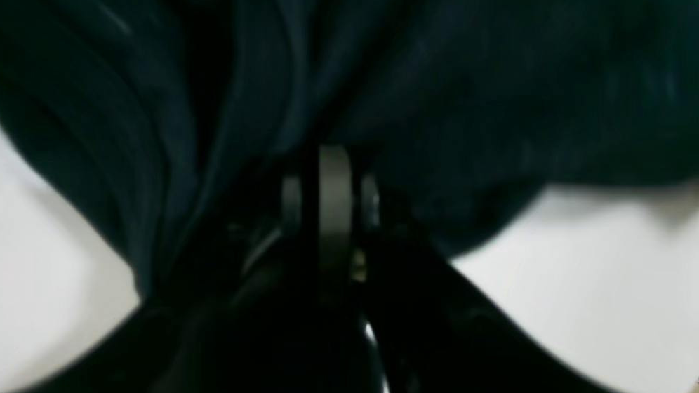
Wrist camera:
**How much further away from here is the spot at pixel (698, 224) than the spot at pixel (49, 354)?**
5.2 centimetres.

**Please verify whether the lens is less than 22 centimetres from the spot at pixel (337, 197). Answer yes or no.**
Yes.

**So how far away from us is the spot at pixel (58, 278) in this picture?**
11.1 centimetres.

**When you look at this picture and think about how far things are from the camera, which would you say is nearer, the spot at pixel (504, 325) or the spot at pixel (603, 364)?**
The spot at pixel (504, 325).

